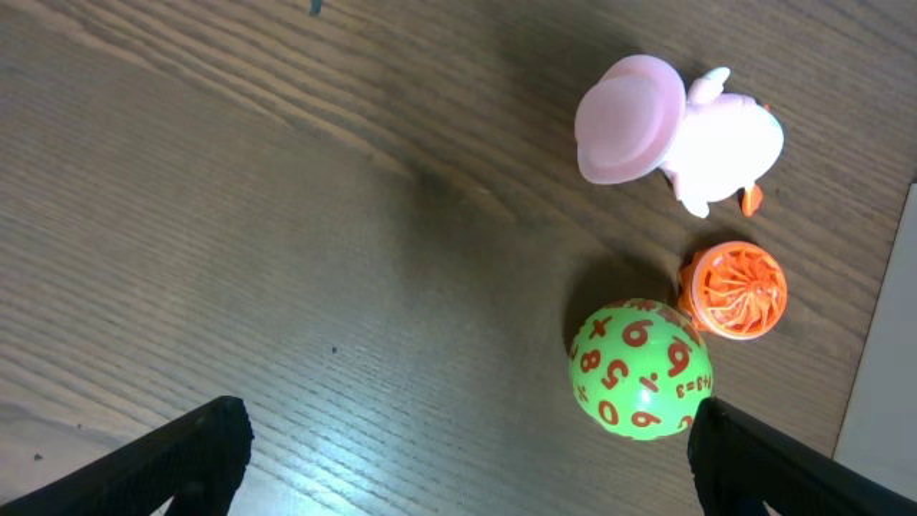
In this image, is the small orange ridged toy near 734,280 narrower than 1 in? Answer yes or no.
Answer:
No
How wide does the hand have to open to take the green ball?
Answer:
Approx. 2.4 in
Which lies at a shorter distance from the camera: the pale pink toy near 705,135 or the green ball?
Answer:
The green ball
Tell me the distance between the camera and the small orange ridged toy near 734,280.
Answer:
Approx. 9.6 in
